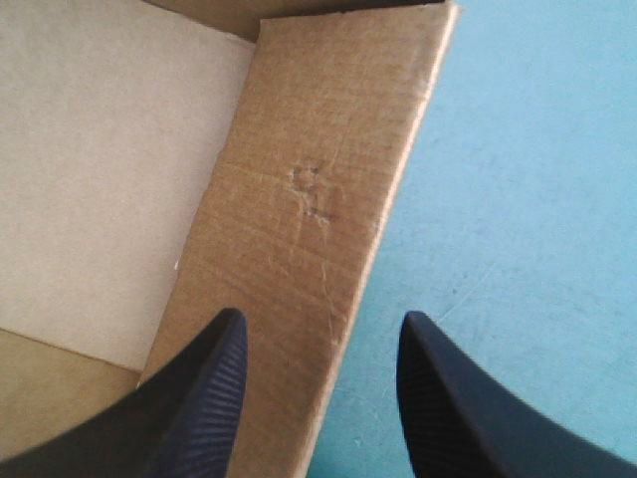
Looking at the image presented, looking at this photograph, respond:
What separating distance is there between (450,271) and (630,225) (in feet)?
0.318

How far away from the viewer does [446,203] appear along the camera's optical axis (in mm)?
256

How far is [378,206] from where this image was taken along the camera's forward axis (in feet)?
0.464

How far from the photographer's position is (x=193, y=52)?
0.808 feet

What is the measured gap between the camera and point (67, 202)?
24.7cm

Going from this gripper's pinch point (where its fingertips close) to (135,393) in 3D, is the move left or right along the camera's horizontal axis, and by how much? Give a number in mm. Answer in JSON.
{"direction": "left", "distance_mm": 31}

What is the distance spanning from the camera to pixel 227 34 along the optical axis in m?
0.247

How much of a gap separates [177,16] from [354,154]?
147 millimetres

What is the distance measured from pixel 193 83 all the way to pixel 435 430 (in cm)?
20.6

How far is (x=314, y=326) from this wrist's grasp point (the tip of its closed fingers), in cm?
2.6

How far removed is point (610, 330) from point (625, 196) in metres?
0.070

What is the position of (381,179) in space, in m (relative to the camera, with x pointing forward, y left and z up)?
(0.142, -0.019, 0.010)

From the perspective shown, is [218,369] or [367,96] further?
[367,96]

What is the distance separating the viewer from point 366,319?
0.835 ft

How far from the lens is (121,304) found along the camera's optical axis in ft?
0.814

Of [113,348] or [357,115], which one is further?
[113,348]

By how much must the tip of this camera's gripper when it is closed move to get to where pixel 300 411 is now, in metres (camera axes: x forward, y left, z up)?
(0.022, 0.006, -0.025)

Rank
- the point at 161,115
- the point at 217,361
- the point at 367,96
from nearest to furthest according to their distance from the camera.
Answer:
the point at 217,361 → the point at 367,96 → the point at 161,115

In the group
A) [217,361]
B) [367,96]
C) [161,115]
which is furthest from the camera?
[161,115]

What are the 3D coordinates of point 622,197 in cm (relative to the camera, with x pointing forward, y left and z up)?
(25.8, -15.9, 0.9)

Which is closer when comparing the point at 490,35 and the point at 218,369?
the point at 218,369

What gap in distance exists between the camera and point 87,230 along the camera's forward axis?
24.7cm

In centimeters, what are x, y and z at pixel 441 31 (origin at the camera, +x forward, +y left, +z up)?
(13.7, -3.4, 5.1)

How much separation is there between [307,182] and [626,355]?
20.6cm

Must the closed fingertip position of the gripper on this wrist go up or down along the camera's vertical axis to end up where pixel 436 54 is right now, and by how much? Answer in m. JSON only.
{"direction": "up", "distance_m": 0.077}

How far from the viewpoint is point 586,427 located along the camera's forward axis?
258mm
